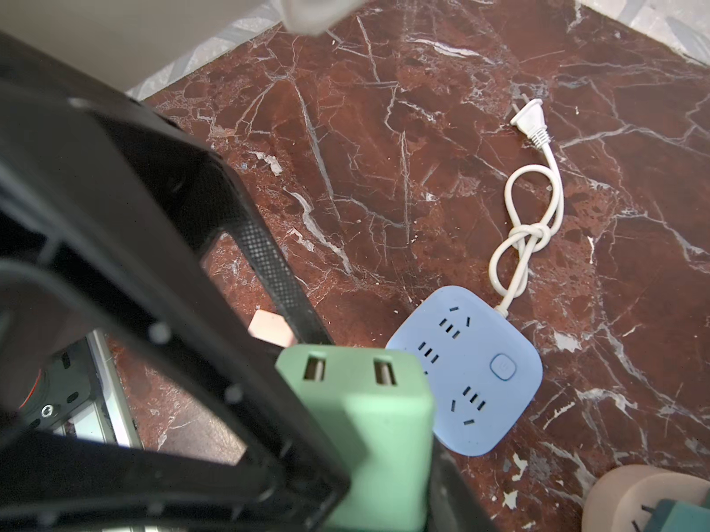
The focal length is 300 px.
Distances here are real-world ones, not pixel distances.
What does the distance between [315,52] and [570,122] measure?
338mm

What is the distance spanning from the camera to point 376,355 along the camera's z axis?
0.08 m

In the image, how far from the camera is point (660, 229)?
298 mm

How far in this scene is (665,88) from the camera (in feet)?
1.20

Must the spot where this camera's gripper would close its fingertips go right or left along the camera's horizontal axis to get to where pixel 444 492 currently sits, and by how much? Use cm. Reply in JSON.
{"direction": "right", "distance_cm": 2.6}

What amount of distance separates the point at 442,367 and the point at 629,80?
40.4cm

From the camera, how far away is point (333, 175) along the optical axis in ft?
1.12

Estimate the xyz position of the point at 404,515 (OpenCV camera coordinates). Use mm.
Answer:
(11, 54, 69)

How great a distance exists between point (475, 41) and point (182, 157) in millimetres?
472

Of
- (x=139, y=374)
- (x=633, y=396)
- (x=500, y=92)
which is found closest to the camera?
(x=633, y=396)

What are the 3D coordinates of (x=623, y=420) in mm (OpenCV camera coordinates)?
(204, 111, 239)

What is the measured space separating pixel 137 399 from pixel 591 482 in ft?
1.21

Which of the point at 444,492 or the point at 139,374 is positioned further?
the point at 139,374

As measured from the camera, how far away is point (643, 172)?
32.3 cm

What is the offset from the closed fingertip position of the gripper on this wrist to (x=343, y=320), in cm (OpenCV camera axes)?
(-0.5, -0.4, 18.4)

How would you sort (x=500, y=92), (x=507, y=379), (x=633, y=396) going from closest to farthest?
(x=507, y=379), (x=633, y=396), (x=500, y=92)

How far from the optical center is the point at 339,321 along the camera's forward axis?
27.8 cm

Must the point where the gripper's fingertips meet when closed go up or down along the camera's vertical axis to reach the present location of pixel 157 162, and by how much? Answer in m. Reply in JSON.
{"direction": "up", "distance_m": 0.076}

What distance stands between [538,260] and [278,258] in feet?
0.91

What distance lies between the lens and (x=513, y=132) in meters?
0.35

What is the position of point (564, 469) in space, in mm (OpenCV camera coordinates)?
(154, 140, 228)

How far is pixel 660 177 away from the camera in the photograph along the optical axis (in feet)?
1.05

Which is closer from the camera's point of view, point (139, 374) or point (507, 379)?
point (507, 379)

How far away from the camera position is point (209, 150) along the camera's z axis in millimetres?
94

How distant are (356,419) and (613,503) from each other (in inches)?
9.33

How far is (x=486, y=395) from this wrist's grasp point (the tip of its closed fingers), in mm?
166

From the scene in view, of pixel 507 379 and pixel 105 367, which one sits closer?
pixel 507 379
